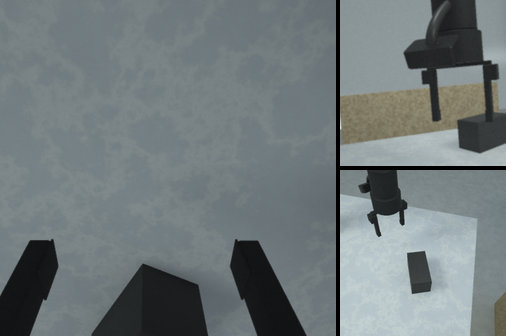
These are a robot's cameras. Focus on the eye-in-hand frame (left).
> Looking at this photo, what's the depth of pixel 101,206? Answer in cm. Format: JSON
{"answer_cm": 20.9}
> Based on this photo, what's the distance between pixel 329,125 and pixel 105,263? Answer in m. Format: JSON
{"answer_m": 0.199}
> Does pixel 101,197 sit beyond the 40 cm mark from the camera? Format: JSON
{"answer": false}
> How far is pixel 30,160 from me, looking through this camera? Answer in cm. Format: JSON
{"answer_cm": 18.7}
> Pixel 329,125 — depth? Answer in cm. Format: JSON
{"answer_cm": 19.1}
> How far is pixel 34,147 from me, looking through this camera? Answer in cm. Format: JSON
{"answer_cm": 18.3}
